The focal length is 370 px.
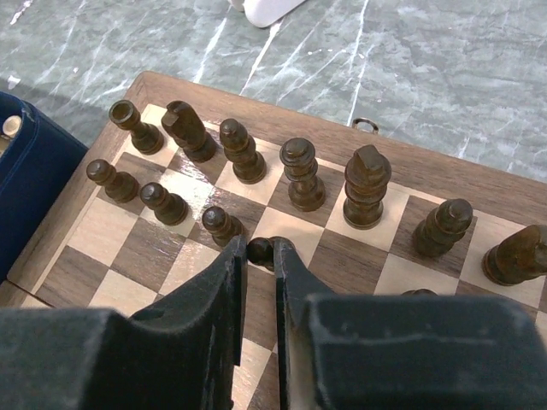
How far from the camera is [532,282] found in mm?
150

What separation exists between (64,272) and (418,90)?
221mm

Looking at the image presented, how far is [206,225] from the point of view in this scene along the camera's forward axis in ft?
0.518

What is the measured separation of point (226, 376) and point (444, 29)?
24.0cm

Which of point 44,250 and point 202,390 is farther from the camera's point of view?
point 44,250

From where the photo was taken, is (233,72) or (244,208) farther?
(233,72)

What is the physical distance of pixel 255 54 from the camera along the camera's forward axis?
25.1 cm

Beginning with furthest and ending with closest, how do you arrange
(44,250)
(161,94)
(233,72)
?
(233,72) → (161,94) → (44,250)

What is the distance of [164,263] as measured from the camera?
182mm

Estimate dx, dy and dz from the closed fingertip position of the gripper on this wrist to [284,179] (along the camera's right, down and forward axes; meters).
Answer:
(0.010, -0.031, 0.038)

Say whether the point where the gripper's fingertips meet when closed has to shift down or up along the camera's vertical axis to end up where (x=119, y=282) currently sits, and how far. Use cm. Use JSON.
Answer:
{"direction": "down", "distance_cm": 2.0}

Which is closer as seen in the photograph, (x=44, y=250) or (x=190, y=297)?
(x=190, y=297)

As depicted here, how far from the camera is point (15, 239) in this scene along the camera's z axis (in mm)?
196

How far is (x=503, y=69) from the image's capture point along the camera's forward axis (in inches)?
8.39

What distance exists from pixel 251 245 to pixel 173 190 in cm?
7.2

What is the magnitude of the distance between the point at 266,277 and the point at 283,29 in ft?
0.576

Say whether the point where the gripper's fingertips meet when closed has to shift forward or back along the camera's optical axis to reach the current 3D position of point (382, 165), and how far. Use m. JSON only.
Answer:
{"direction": "back", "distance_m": 0.025}

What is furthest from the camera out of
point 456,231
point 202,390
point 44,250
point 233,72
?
point 233,72

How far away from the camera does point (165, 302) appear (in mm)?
86

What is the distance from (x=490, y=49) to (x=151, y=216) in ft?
0.719

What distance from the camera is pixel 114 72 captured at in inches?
10.61

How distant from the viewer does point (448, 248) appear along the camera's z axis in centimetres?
14.9

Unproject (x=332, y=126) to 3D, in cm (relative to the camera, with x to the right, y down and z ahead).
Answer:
(3.1, -4.1, 19.3)

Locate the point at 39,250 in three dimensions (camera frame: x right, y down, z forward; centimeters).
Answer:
(-12.5, 2.4, 19.7)

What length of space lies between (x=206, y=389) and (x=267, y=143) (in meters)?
0.147

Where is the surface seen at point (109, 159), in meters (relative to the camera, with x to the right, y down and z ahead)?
(-0.093, -0.026, 0.211)

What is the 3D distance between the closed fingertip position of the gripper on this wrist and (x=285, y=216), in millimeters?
35
